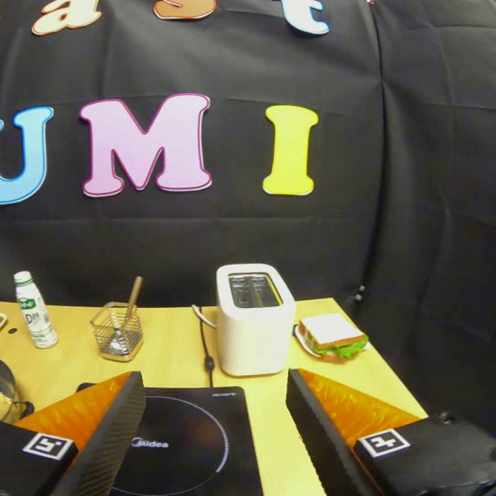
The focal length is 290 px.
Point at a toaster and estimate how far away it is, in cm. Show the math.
Location: (255, 300)
Opposite edges: (218, 320), (293, 319)
Apparent span = √((293 − 218)² + (320 − 319)²) = 75 px
Actual span ≈ 12.2 cm
Depth = focal length × actual span ÷ apparent span = 290 × 12.2 ÷ 75 = 47.2 cm
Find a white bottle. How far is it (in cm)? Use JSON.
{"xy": [34, 311], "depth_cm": 53.8}
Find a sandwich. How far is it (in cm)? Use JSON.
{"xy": [332, 336], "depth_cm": 51.6}
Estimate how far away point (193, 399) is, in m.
0.377
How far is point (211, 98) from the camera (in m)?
0.740
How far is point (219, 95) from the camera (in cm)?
74.1
